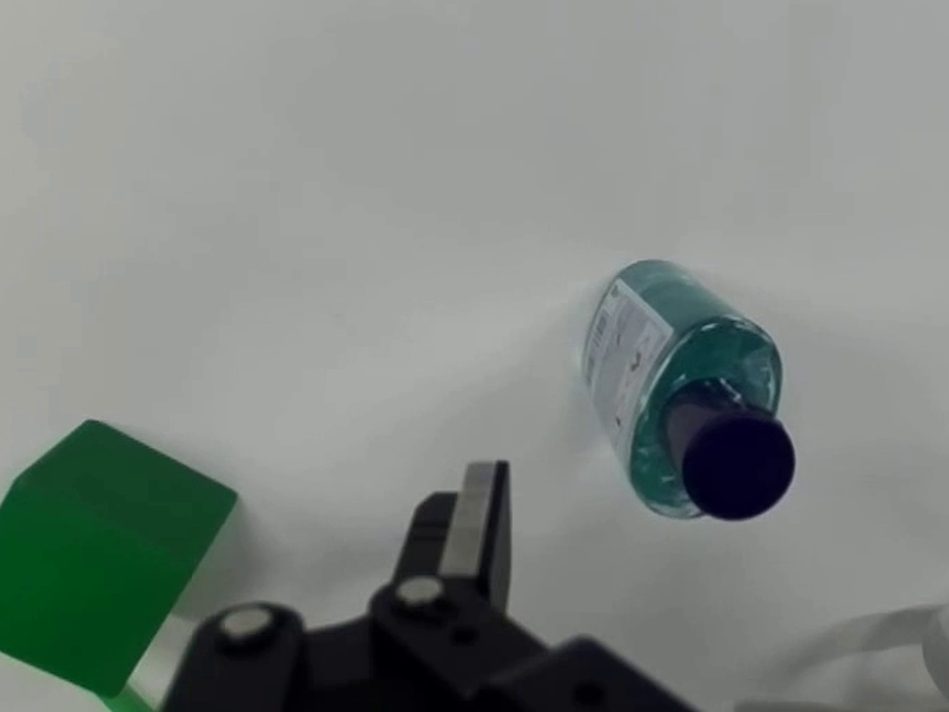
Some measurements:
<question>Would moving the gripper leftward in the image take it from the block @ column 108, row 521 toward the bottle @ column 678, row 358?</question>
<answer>no</answer>
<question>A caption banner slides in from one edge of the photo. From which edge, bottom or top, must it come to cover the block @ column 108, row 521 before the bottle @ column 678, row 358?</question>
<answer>bottom</answer>
